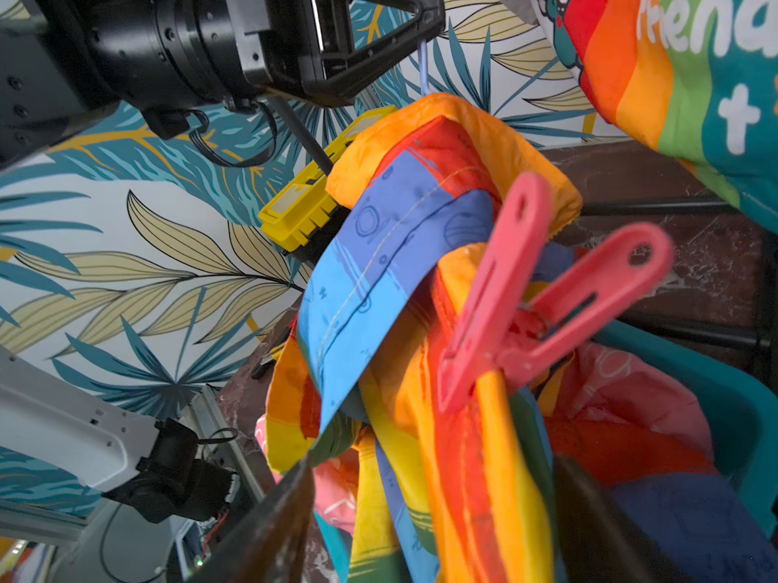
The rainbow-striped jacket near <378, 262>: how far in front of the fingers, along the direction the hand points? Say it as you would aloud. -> seven centimetres
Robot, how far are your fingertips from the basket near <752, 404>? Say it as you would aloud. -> twenty-one centimetres
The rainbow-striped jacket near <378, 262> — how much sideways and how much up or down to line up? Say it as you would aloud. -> two centimetres left; three centimetres up
